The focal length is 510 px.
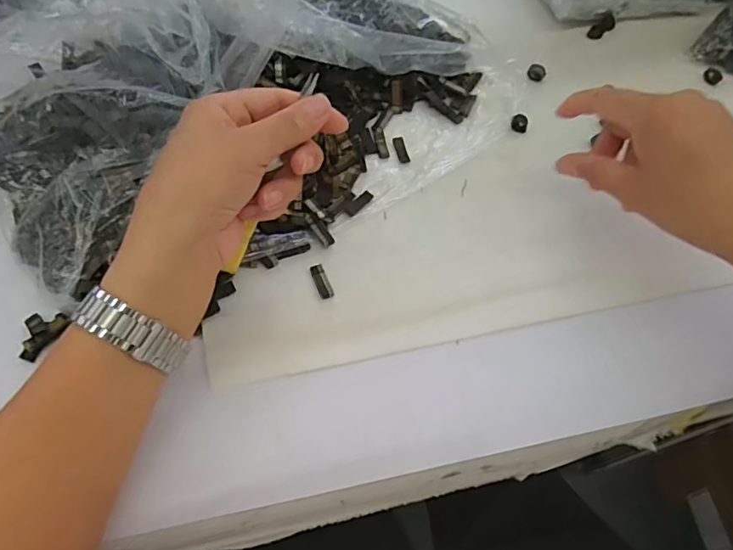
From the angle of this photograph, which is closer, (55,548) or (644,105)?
(55,548)

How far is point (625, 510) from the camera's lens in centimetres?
98.8

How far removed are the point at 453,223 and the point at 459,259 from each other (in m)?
0.034

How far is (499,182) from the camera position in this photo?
1.417 feet

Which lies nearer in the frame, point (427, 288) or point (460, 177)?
point (427, 288)

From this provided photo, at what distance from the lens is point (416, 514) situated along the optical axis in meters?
0.632

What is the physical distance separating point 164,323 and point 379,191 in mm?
216

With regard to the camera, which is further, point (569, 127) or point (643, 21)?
point (643, 21)

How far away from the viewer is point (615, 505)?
99.2 centimetres

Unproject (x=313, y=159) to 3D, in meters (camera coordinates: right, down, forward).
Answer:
(-0.034, -0.074, 0.328)

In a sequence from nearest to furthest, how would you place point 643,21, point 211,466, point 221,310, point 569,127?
point 211,466 → point 221,310 → point 569,127 → point 643,21

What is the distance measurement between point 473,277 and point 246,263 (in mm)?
169

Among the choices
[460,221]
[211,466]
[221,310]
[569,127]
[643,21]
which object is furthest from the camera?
[643,21]

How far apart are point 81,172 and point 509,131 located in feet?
1.159

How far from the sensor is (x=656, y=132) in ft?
1.041

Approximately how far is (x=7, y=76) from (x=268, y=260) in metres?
0.299

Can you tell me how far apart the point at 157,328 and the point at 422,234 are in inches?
8.30

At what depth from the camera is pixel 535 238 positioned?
1.332ft

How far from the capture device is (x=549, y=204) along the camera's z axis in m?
0.416

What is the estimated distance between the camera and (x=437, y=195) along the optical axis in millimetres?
425

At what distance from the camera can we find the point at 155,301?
269 millimetres

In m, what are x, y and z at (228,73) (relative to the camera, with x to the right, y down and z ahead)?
(-0.096, -0.140, 0.357)

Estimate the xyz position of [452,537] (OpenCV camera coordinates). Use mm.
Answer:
(96, 295, 576)
